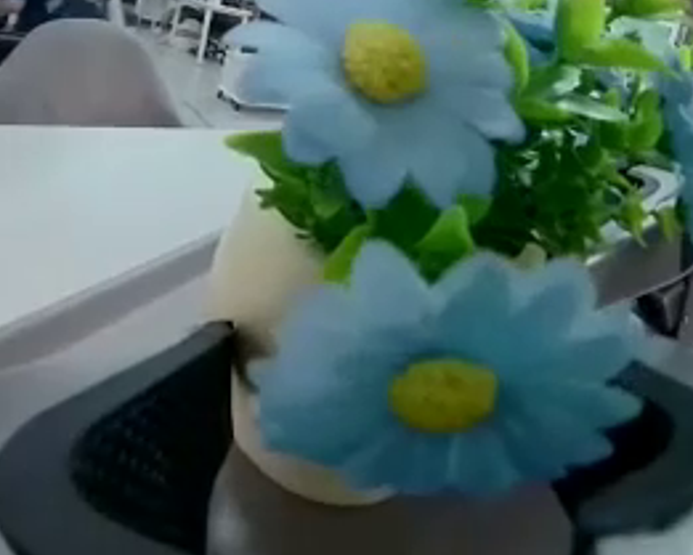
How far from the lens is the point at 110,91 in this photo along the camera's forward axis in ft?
2.254

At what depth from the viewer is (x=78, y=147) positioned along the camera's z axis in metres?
0.287

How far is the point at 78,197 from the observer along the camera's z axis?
0.233m

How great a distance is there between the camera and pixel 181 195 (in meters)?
0.274

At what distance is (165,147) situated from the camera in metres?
0.338

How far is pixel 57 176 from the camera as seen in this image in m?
0.245

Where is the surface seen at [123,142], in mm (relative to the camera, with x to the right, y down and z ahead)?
(-201, -108, 321)

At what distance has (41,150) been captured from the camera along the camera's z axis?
26.5 centimetres

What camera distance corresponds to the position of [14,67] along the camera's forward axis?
0.571m

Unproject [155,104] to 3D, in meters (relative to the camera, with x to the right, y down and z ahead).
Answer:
(-0.393, -0.321, 0.715)

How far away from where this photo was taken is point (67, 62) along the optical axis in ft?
2.064
